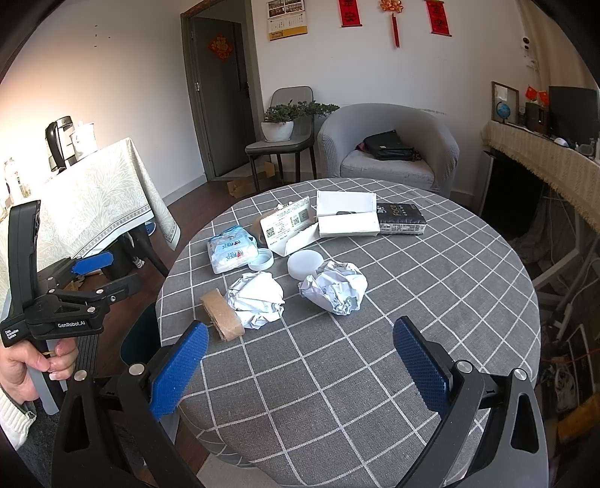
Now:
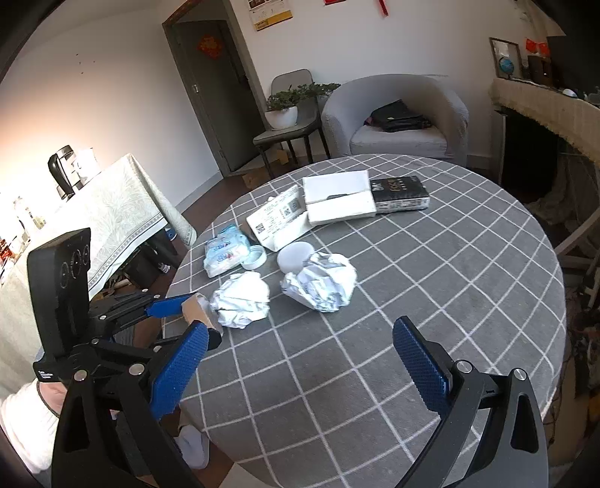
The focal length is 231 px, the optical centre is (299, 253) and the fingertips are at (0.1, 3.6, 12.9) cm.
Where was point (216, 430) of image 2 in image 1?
[228, 428]
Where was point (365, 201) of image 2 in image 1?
[371, 221]
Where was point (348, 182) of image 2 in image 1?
[357, 201]
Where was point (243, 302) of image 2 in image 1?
[259, 303]
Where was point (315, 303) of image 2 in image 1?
[333, 305]
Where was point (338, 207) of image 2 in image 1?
[346, 223]
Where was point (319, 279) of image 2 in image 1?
[338, 284]
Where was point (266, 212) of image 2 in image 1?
[278, 217]
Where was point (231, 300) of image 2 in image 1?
[247, 300]
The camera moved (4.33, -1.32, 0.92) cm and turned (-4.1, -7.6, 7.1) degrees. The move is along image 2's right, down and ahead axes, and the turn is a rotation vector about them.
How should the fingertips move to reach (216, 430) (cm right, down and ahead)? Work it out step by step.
Same point in image 1: (228, 428)
Lens distortion: too large to triangulate
Estimated depth ≈ 12.4 cm
Right of the camera ≈ -6.1 cm
Down from the camera ≈ 13.1 cm
Offset = (right, down, depth) - fingertips = (-6.1, 13.1, 12.4) - (0.1, 3.6, 12.9) = (-6.2, 9.5, -0.5) cm
Between the fingers? no
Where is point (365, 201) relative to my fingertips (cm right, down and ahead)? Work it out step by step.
Same point in image 1: (371, 221)
Lens distortion: small
Corrected for the turn = (371, 221) rotated by (4.1, 7.6, -7.1) degrees = (402, 191)
Shift in x = 402 - 365 = 37 px
Pixels from centre = 402 - 299 = 103 px
Depth = (focal length × move right - pixels from centre × move ahead) / shift = (231 × 4.33 - 103 × 0.92) / 37 = (1000.23 - 94.76) / 37 = 905.47 / 37 = 24.5 cm
Right of the camera ≈ 7.3 cm
Down from the camera ≈ -5.7 cm
Offset = (right, down, depth) - fingertips = (7.3, -5.7, 24.5) - (0.1, 3.6, 12.9) = (7.2, -9.3, 11.6) cm
Between the fingers? no
